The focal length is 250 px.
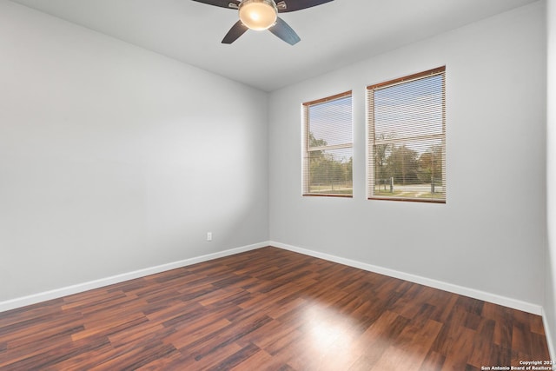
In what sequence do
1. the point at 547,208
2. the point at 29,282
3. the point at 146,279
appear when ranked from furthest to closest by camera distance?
the point at 146,279 > the point at 29,282 > the point at 547,208

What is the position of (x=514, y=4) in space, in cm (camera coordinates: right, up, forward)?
(216, 165, 230)

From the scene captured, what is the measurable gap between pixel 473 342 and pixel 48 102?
4277 mm

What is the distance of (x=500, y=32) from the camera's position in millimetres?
2426

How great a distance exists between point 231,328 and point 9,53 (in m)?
3.19

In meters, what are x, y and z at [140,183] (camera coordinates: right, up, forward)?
(-1.72, 0.02, 3.14)

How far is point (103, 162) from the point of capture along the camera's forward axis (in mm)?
2859

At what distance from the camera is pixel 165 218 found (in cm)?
336

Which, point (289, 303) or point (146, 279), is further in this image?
point (146, 279)

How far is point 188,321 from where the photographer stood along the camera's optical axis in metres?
2.16

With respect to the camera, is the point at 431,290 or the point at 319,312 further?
the point at 431,290

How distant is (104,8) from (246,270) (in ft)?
10.6

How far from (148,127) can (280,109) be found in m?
2.23

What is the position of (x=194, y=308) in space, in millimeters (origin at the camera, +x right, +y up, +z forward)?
(-793, -1159, 2387)

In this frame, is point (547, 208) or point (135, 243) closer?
point (547, 208)

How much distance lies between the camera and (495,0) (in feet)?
7.38

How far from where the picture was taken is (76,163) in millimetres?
2678

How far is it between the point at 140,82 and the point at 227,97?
1.30 metres

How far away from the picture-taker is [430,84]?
2.92 m

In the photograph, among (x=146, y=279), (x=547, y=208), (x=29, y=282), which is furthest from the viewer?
(x=146, y=279)

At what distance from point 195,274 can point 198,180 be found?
1.31 m

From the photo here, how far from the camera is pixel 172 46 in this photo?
3094mm

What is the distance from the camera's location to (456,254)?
2.68m
